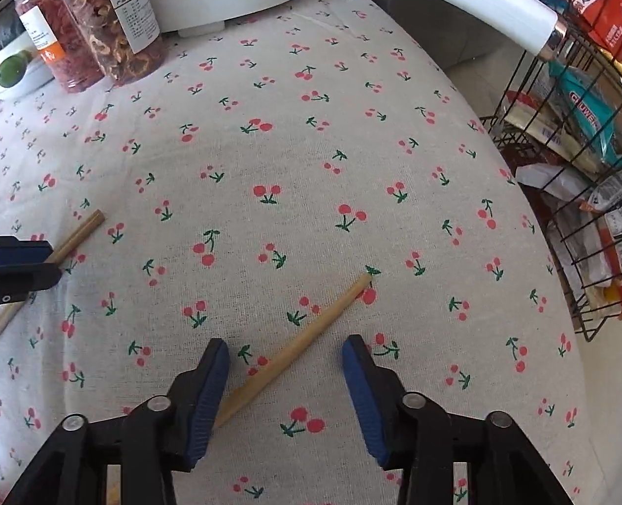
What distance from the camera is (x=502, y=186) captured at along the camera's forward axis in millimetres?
157

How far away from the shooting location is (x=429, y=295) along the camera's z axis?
13.2cm

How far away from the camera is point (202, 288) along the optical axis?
5.07 inches

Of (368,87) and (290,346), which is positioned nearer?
(290,346)

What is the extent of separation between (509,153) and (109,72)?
41.6cm

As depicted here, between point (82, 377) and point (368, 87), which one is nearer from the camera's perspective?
point (82, 377)

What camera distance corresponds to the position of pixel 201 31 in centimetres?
20.2

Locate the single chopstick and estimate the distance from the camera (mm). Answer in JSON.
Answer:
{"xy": [310, 326], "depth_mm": 123}

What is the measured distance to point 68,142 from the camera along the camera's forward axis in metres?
0.157

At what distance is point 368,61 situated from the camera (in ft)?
0.642

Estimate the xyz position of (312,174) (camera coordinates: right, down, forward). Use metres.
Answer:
(0.001, -0.040, 0.153)

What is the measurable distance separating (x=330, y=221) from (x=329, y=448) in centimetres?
10.2

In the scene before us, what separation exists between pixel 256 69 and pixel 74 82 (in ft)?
0.537

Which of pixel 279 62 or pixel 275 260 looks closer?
pixel 275 260

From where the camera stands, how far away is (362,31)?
21.4 centimetres

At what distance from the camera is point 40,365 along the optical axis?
10.5 centimetres

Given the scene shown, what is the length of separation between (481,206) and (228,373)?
15.6 centimetres

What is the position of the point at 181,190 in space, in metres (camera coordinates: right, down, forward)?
(-0.067, -0.033, 0.147)
